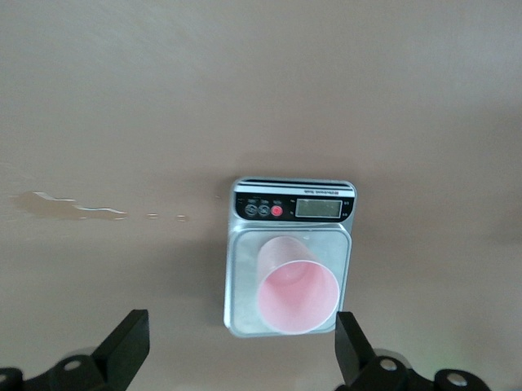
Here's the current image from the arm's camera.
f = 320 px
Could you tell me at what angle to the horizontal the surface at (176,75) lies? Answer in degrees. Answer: 0
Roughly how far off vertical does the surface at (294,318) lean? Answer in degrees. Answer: 31
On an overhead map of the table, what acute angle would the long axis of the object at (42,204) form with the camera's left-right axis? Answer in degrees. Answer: 18
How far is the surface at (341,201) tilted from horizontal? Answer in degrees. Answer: 7
